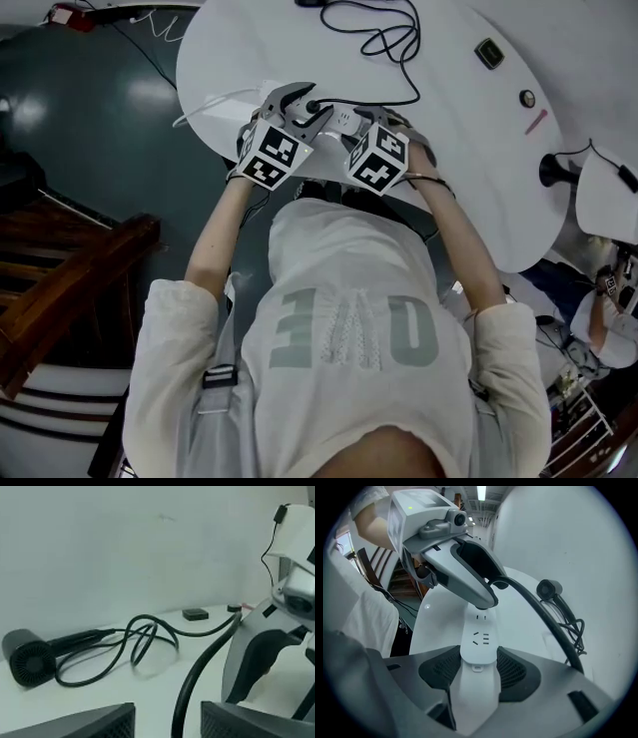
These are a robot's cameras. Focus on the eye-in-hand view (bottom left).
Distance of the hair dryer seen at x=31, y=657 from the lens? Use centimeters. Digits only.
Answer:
21.4
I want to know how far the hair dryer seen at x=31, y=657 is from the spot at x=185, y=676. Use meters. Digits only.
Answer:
0.224
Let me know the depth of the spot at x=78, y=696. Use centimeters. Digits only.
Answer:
20.5
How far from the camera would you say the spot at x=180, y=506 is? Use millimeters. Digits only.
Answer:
532
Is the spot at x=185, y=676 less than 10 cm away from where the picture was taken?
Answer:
No.
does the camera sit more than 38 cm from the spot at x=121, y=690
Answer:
No.
